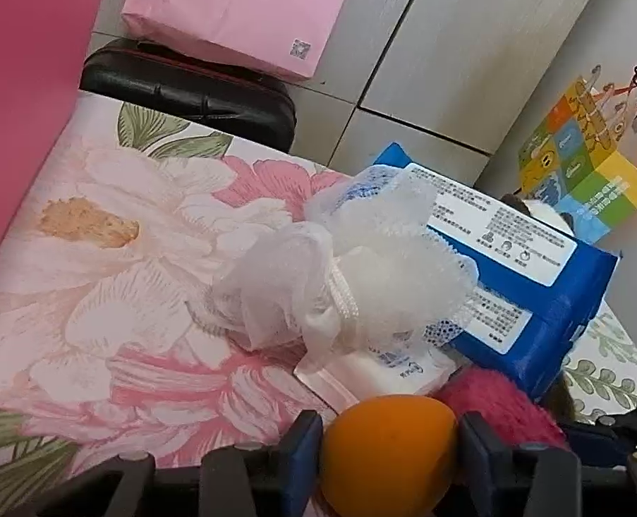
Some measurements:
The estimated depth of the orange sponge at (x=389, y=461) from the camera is 13 centimetres.
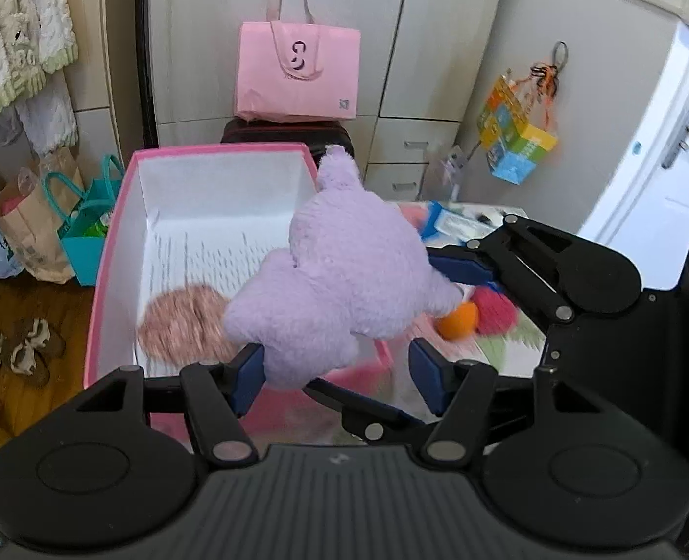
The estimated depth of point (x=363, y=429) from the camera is 14 centimetres.
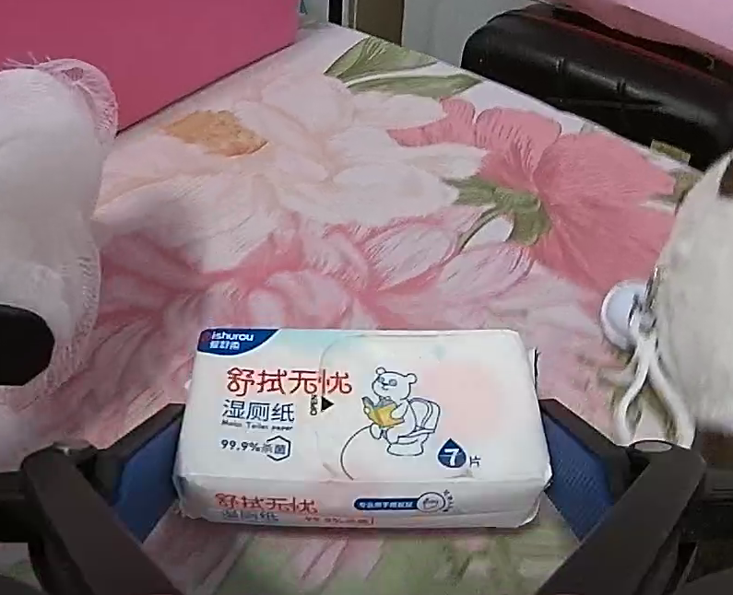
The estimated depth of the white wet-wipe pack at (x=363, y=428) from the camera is 13 centimetres.
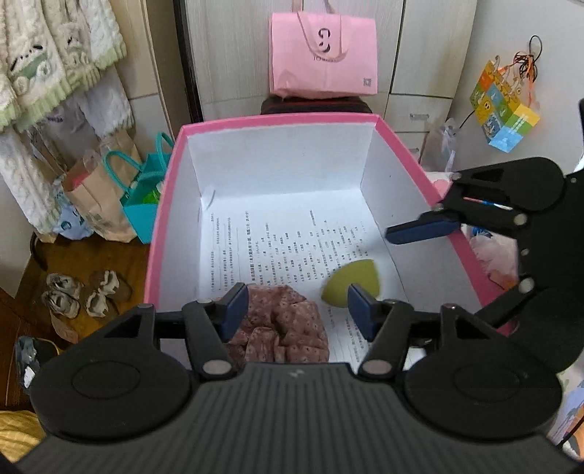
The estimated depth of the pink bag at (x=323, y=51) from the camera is 66 centimetres.
